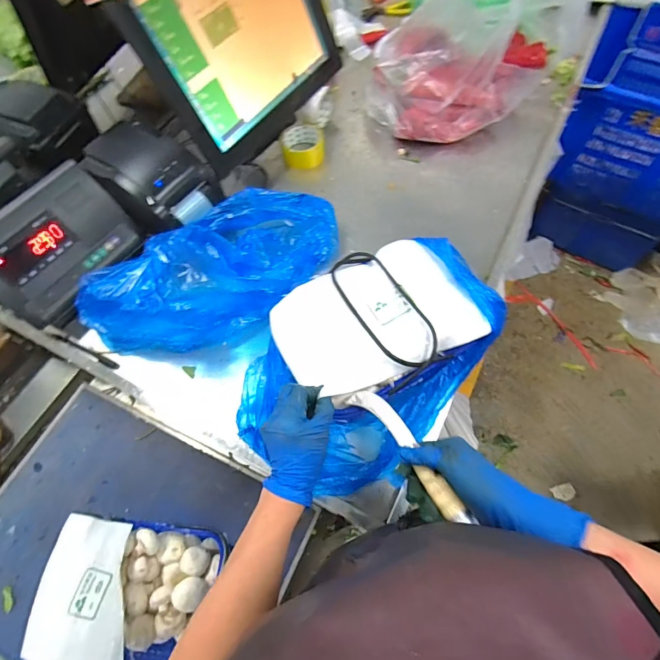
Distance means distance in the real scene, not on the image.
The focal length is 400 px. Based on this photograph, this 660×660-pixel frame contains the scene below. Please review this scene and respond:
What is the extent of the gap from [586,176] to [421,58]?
86.7 centimetres

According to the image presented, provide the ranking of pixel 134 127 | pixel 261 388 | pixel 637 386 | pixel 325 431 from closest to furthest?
pixel 325 431 → pixel 261 388 → pixel 134 127 → pixel 637 386

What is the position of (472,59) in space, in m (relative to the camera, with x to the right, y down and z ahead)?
(0.275, -0.523, 0.769)

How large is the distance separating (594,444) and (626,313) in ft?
1.838

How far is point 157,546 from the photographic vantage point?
24.67 inches

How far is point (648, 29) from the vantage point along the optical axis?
50.20 inches

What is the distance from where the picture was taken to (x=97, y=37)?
845mm

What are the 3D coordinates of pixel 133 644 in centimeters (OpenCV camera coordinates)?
(-29.0, 46.5, 58.8)

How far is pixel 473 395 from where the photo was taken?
4.747 ft

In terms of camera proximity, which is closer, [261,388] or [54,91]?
[261,388]

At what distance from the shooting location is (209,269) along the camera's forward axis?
58.6 cm

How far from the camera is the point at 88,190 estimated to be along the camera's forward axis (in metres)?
0.693

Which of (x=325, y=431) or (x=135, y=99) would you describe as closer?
(x=325, y=431)

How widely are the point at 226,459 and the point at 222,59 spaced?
74.3cm

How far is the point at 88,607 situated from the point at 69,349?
387mm

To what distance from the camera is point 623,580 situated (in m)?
0.204

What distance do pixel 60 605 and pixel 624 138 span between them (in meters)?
1.689

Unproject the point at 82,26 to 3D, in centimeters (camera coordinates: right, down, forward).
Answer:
(-49.7, -60.9, 79.9)

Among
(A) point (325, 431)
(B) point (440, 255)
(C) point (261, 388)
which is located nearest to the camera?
(A) point (325, 431)

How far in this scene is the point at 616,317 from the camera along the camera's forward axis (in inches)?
60.85

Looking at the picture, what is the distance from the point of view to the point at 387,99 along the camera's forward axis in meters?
0.868

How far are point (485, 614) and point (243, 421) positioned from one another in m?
0.423
